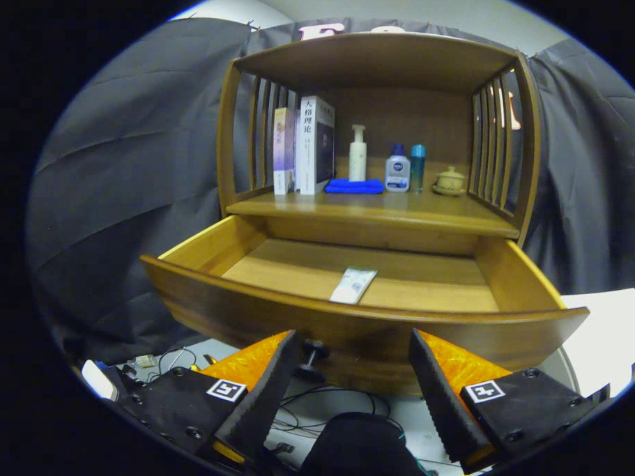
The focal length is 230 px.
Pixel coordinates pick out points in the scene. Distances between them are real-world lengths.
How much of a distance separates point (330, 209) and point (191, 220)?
74.8 centimetres

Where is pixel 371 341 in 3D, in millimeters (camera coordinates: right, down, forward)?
(37, 87, 148)

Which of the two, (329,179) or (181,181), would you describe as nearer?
(329,179)

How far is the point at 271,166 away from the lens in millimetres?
551

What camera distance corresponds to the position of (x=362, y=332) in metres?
0.147

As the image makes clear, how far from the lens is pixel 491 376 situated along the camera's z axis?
2.39 inches

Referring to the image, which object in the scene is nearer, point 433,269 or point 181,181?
point 433,269

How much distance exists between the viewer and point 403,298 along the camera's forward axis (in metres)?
0.313

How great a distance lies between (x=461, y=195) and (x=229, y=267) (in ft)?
1.960

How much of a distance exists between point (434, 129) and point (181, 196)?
950 mm

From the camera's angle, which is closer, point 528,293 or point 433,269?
point 528,293

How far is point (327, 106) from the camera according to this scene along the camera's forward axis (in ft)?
1.605

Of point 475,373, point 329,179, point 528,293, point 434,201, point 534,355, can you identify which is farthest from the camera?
point 329,179

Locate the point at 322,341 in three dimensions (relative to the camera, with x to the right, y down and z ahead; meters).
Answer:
(0.001, 0.094, 0.166)

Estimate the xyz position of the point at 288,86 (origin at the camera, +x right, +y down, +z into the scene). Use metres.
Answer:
(-0.113, -0.512, 0.534)

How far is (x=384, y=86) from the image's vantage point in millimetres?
514

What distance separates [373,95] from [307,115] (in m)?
0.268

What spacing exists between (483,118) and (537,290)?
481 millimetres

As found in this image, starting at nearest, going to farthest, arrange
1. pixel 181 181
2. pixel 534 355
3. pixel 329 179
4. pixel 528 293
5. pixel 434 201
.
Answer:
pixel 534 355
pixel 528 293
pixel 434 201
pixel 329 179
pixel 181 181

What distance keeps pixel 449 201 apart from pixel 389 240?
0.172 meters

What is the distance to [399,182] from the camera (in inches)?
20.39

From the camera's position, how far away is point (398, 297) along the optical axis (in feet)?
1.037

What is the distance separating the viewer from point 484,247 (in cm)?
34.4
